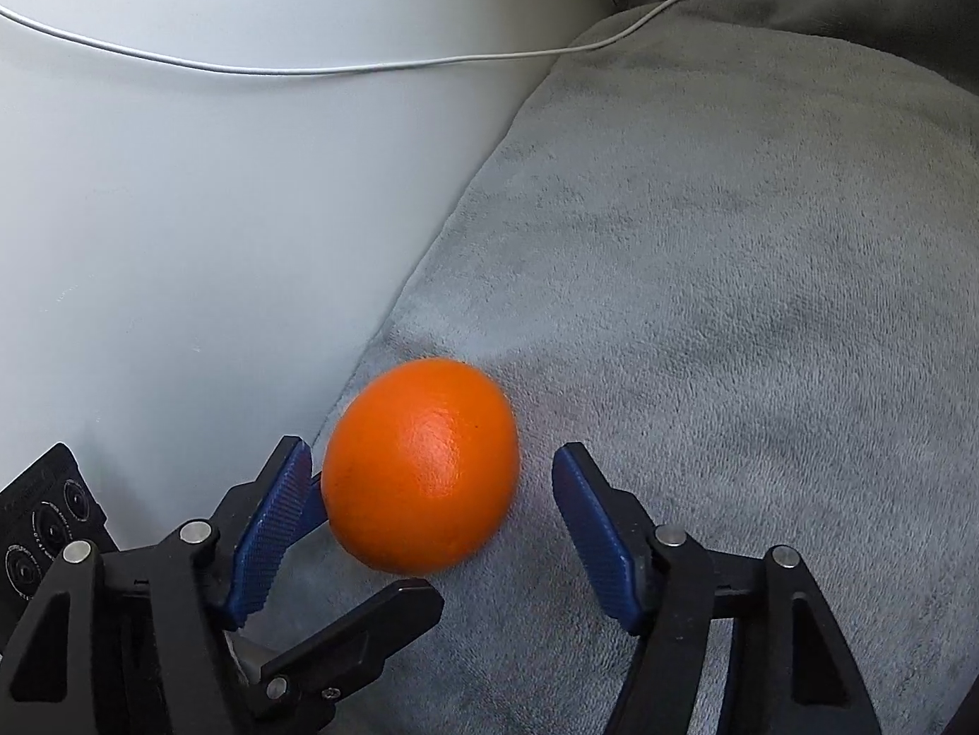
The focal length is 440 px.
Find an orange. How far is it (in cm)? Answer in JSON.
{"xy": [422, 467], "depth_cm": 11.8}
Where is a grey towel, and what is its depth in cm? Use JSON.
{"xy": [741, 327], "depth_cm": 10.8}
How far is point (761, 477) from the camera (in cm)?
9.0
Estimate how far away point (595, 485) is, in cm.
9.0
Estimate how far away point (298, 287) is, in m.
0.201
